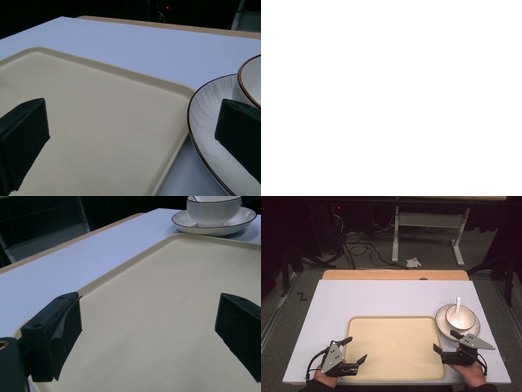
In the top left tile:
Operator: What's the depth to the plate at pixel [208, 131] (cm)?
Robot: around 17.5 cm
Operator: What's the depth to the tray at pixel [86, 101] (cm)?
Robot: around 23.9 cm
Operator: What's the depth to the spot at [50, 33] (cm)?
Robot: around 47.0 cm
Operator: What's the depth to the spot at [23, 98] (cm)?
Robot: around 25.3 cm
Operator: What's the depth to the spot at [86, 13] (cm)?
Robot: around 123.4 cm
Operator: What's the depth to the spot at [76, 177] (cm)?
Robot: around 15.7 cm
